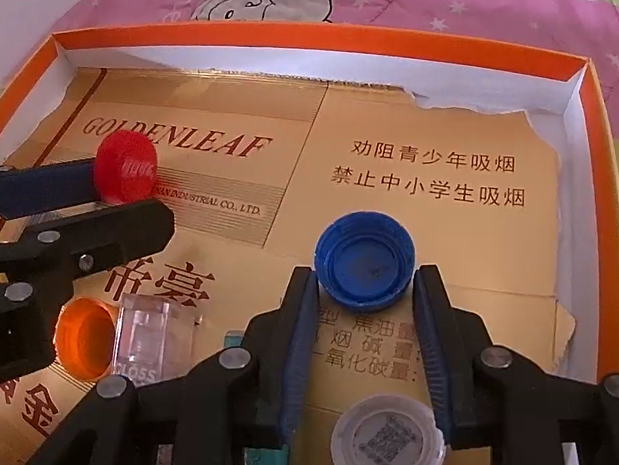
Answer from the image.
true width of the blue cap: 3.1 centimetres.
